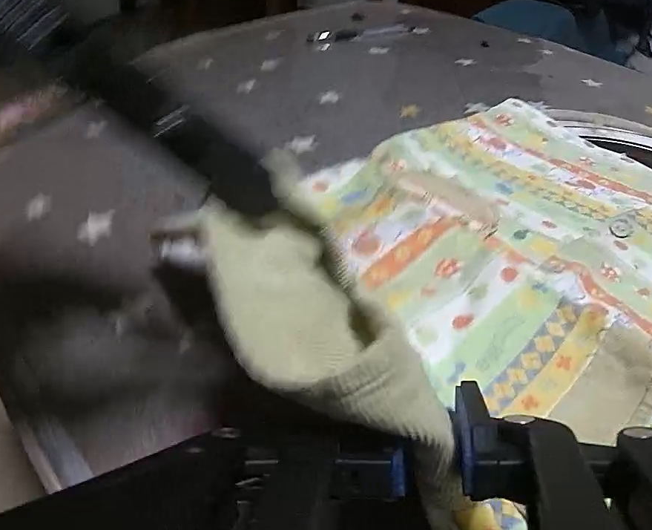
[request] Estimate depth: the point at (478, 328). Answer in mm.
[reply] 217 mm
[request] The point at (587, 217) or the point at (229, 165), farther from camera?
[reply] the point at (587, 217)
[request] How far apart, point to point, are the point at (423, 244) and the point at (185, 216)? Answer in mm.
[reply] 148 mm
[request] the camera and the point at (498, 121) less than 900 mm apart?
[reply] yes
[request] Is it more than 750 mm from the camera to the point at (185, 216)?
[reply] no
